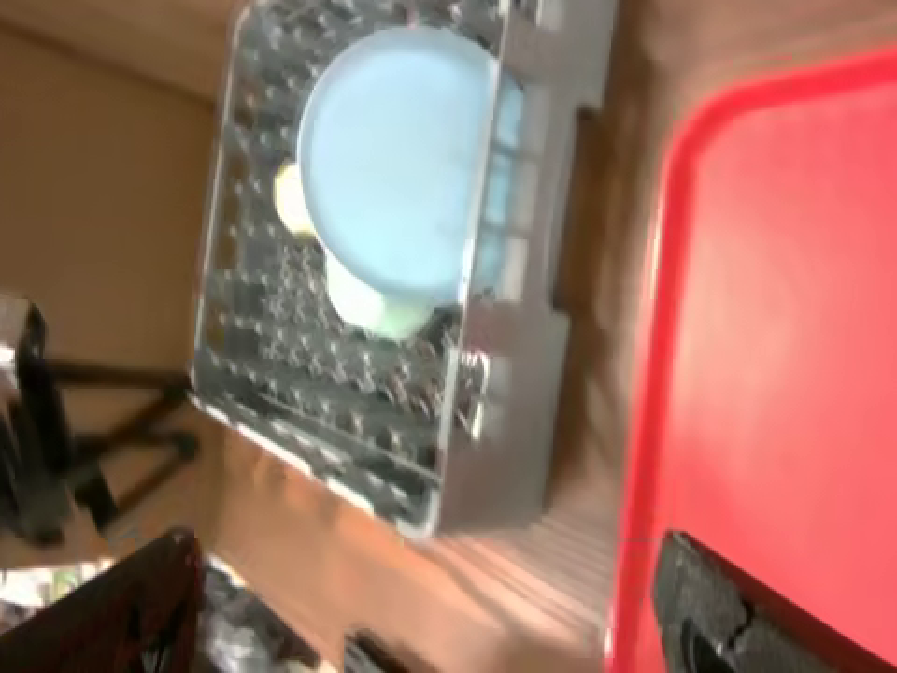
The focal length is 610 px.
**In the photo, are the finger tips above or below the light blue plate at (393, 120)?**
below

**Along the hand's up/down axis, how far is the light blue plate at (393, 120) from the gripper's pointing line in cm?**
3.2 up

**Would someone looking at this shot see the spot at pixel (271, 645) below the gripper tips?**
yes

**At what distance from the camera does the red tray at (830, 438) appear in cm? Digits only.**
31.6

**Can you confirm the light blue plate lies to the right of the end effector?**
no

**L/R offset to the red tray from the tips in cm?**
21.0 to the right

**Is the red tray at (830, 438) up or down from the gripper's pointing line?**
down

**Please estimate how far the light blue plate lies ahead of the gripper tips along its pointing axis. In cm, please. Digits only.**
37.1

